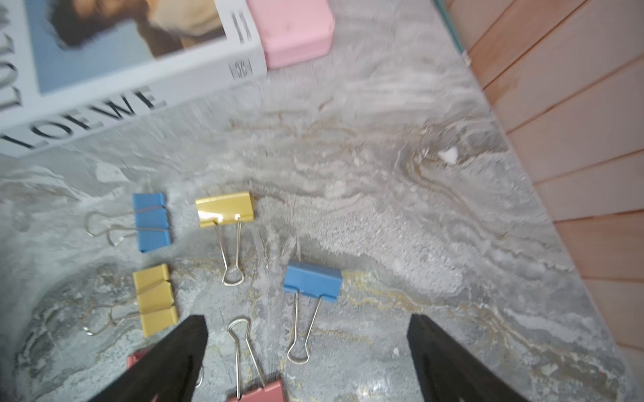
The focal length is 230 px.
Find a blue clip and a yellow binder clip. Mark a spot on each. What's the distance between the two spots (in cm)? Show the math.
Blue clip: at (151, 214), depth ≈ 21.6 cm
Yellow binder clip: at (229, 208), depth ≈ 21.6 cm
Offset in the image plane ≈ 7.5 cm
Depth offset = 21.6 − 21.6 = 0.0 cm
Distance = √(offset in the image plane² + depth offset²) = √(7.5² + 0.0²) = 7.5 cm
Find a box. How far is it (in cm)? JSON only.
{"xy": [101, 62], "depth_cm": 21.4}
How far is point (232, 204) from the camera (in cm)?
21.6
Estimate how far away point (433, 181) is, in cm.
24.5
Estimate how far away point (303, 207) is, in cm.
23.4
